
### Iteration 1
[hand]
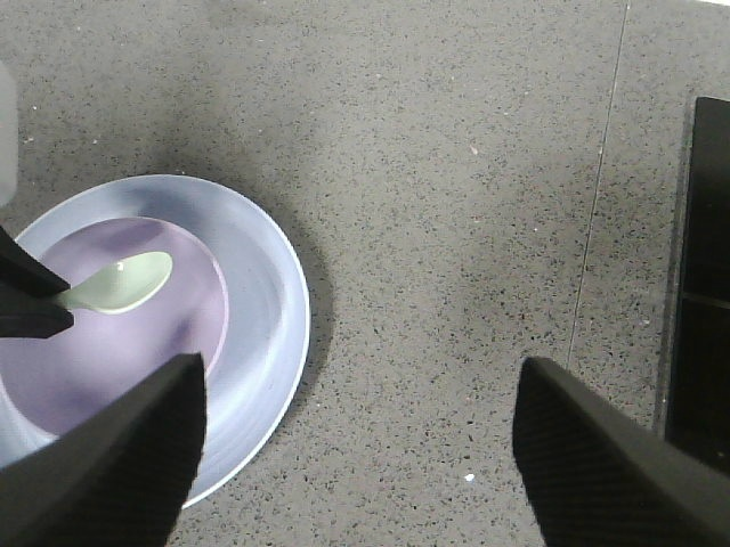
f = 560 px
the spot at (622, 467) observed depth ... 7.7cm
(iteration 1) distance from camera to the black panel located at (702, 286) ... 37.4cm

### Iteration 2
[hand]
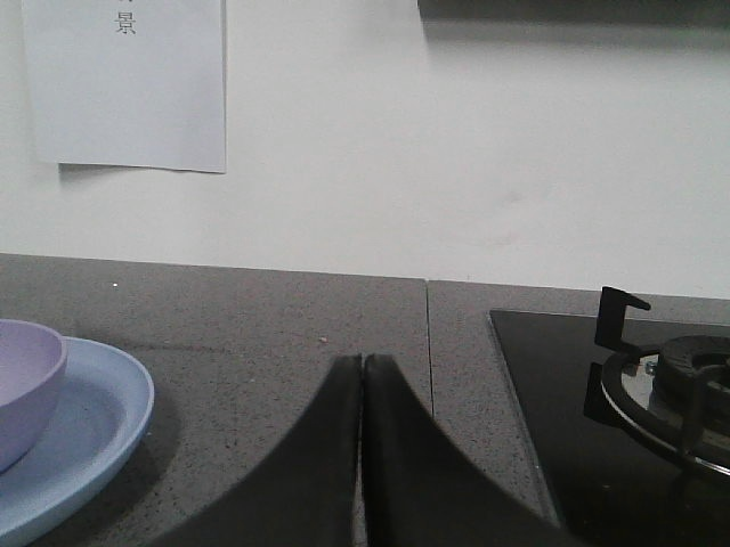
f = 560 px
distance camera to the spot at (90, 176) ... 66.6cm
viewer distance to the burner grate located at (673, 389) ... 37.3cm
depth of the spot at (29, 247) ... 69.9cm
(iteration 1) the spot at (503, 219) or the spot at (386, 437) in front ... The spot at (386, 437)
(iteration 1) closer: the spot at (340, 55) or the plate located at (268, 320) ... The plate located at (268, 320)
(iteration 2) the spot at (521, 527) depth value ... 6.1cm
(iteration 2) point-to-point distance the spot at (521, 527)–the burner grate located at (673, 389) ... 36.7cm
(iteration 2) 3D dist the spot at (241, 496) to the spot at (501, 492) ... 3.2cm
